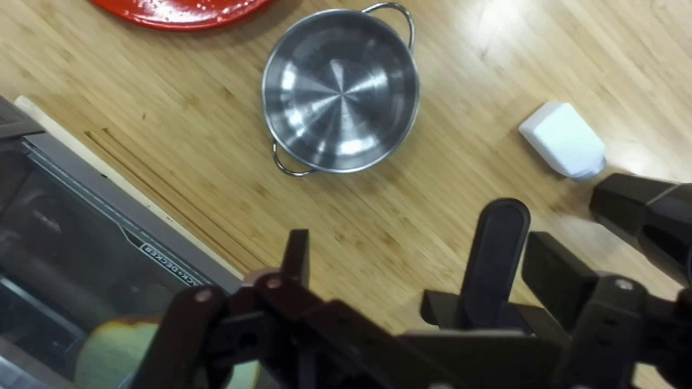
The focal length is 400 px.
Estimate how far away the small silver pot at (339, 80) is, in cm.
29.6
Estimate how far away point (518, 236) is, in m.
0.374
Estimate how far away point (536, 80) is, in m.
0.346
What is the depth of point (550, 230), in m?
0.382
